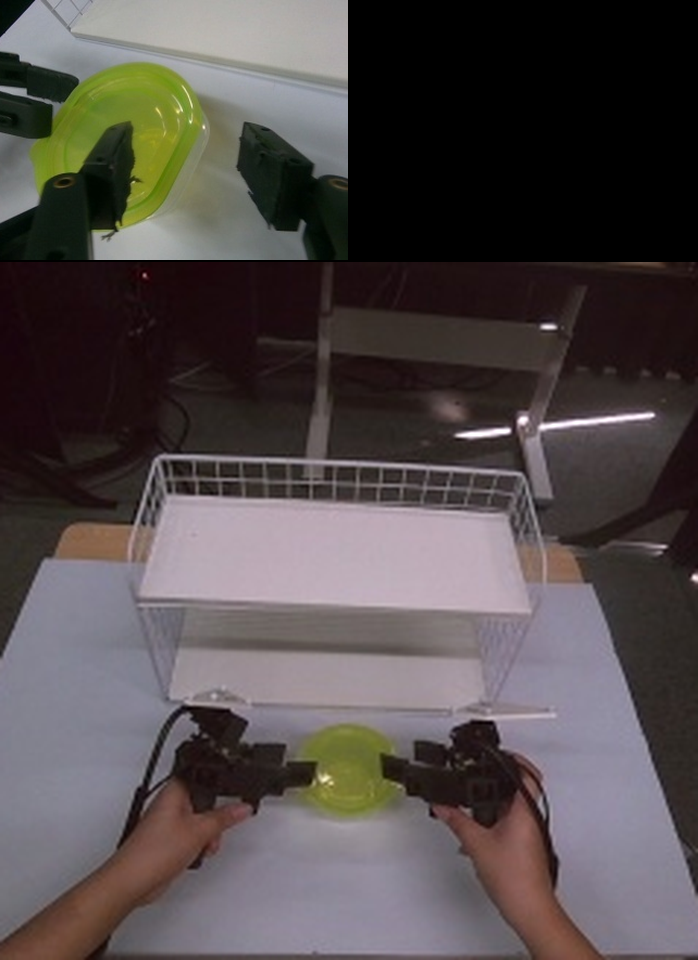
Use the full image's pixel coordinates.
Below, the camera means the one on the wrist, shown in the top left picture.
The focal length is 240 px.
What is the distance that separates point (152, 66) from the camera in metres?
0.14

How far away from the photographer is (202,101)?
19.9 centimetres

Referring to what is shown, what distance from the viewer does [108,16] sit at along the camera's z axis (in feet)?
0.95

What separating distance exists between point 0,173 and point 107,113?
180 millimetres

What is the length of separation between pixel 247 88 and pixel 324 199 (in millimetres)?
136

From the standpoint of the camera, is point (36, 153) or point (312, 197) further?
point (36, 153)

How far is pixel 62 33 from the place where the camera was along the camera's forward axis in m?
0.34

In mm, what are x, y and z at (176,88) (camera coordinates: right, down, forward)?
(1, -23, 132)

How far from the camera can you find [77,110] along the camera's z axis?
0.518 ft

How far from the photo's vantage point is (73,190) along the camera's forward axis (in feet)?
0.20

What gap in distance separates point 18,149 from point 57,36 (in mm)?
187

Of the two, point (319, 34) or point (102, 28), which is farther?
point (102, 28)

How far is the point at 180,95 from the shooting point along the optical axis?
0.13 metres

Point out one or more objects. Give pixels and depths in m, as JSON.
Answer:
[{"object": "lid", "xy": [145, 125], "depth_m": 0.137}]

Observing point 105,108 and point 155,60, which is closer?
point 105,108

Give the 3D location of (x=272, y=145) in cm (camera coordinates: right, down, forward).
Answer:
(3.4, 0.5, 8.4)

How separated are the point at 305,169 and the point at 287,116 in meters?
0.11

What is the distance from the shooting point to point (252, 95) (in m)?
0.18
